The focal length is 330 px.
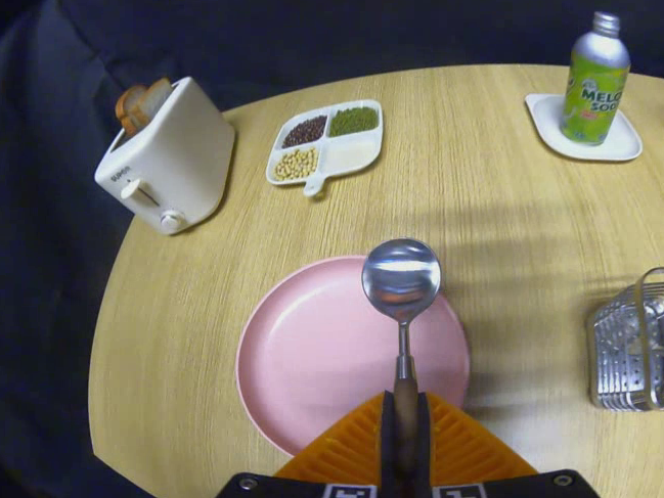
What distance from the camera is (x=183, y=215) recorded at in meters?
0.429

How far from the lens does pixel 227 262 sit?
1.316 ft

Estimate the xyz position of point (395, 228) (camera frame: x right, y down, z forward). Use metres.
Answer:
(0.063, -0.024, 0.334)

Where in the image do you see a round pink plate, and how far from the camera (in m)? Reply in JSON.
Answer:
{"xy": [316, 356], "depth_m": 0.289}

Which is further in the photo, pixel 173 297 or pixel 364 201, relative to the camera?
pixel 173 297

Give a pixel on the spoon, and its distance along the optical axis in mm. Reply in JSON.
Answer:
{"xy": [403, 310], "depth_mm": 161}

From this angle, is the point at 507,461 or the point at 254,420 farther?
the point at 254,420

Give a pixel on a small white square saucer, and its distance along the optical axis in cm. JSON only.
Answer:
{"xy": [618, 145], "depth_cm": 27.1}

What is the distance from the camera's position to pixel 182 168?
0.386m

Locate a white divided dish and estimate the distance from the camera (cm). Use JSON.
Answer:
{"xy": [326, 145], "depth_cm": 42.4}

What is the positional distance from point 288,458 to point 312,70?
749 mm

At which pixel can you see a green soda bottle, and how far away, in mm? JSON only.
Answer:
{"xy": [594, 83], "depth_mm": 211}

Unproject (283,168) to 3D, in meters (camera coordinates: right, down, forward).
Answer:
(-0.067, -0.121, 0.432)

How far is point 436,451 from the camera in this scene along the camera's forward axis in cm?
8.5

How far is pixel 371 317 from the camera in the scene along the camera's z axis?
28.8 cm

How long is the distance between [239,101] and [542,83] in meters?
0.682

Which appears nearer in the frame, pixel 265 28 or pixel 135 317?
pixel 135 317

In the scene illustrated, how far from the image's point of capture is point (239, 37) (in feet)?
1.865

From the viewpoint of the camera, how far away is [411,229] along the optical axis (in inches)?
12.84

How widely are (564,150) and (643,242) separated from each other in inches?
5.84

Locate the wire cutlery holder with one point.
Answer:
[659,341]

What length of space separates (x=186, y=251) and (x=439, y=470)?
0.445 m

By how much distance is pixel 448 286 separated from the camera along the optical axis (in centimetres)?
28.3
